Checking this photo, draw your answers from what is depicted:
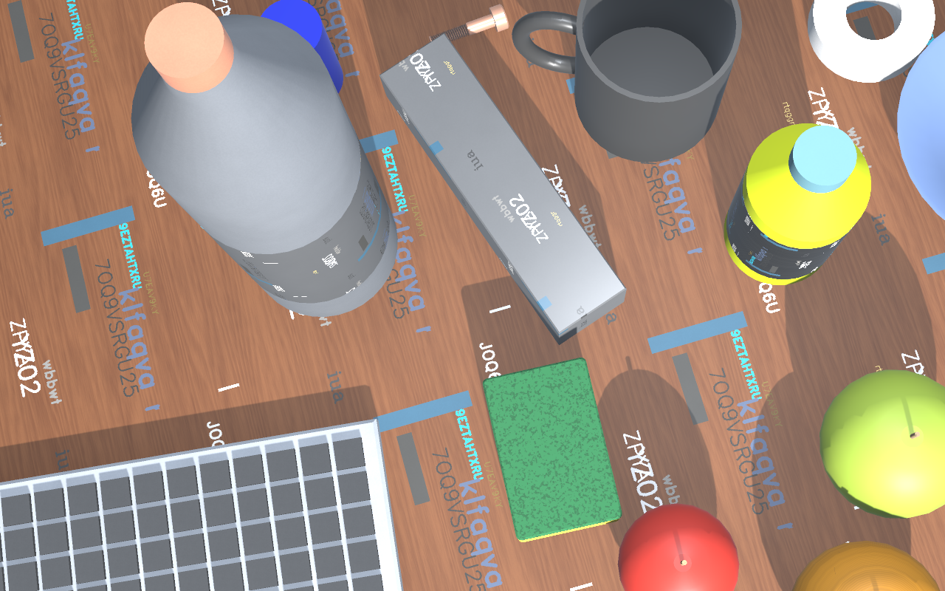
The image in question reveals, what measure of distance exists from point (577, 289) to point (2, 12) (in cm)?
40.1

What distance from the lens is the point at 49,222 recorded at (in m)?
0.835

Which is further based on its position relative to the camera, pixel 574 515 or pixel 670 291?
pixel 670 291

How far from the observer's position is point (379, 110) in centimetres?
83.7

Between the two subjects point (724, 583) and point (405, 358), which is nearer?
point (724, 583)

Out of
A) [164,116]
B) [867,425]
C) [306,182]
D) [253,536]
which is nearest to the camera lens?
[164,116]

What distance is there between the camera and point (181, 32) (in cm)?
51.9

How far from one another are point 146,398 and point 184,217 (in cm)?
11.0

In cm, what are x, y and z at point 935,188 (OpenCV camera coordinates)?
(26.2, -6.1, 78.9)

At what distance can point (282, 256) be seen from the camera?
66.8 cm

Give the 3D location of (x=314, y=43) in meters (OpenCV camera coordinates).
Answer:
(-0.087, -0.138, 0.766)

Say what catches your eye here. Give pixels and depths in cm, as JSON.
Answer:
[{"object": "bolt", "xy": [479, 24], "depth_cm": 83.2}, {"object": "mug", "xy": [643, 65], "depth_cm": 82.8}]

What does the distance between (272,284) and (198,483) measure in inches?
5.18

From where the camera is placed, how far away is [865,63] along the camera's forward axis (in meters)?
0.804

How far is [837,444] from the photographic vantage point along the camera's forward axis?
0.725 metres

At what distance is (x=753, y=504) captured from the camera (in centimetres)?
77.5

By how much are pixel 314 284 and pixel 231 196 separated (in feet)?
0.518

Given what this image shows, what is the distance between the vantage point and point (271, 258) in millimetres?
670
